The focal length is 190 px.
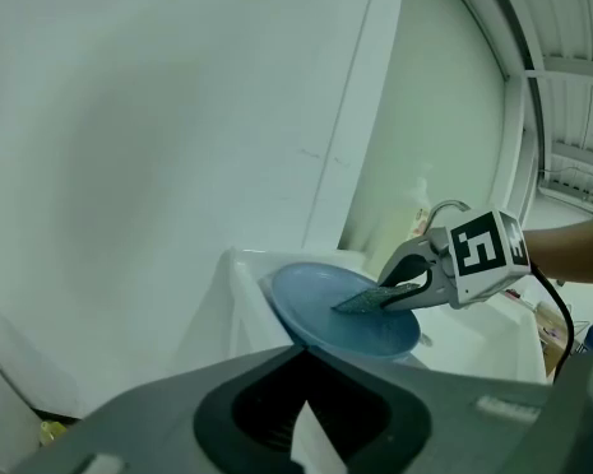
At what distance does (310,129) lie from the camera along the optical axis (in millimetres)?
336

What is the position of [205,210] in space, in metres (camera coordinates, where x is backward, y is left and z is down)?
(-0.314, 0.155, -0.046)

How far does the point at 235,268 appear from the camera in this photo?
31.4cm

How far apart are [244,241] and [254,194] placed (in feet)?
0.298

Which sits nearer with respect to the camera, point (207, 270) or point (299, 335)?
point (299, 335)

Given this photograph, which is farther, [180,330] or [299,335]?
[180,330]

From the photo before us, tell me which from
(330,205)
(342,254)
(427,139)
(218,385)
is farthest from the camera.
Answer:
(427,139)

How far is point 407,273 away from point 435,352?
1.228 feet

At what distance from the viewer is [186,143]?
266 mm

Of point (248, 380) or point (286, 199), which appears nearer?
point (248, 380)

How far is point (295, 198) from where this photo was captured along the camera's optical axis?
37.3 cm

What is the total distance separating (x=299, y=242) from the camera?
0.409 meters

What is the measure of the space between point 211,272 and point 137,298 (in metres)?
0.163

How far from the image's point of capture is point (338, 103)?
33.7cm

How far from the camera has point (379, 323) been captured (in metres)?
0.271

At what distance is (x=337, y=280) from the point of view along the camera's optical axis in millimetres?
371

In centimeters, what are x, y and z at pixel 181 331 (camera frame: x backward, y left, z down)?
(-36.5, 25.8, 20.9)

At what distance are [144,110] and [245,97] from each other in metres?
0.159

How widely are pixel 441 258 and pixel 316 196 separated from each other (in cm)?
25.8

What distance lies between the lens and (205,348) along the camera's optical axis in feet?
1.317

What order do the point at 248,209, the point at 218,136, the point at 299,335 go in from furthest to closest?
the point at 248,209, the point at 218,136, the point at 299,335

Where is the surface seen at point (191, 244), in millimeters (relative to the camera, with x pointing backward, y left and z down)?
(-321, 187, 11)

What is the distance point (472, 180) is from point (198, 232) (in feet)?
2.932
